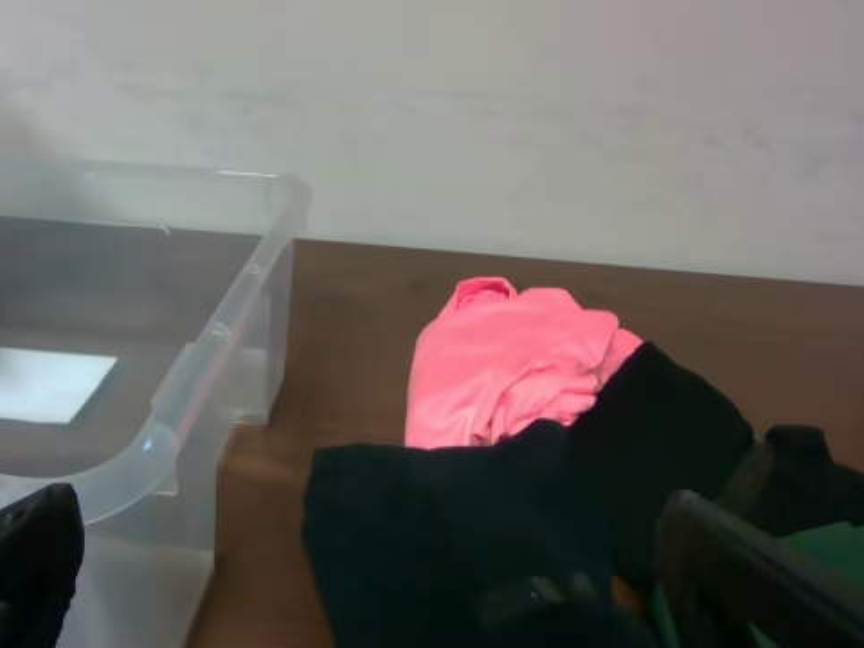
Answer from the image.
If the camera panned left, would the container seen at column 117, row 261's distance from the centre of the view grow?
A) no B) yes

A

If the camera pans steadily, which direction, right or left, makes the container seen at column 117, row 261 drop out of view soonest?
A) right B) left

A

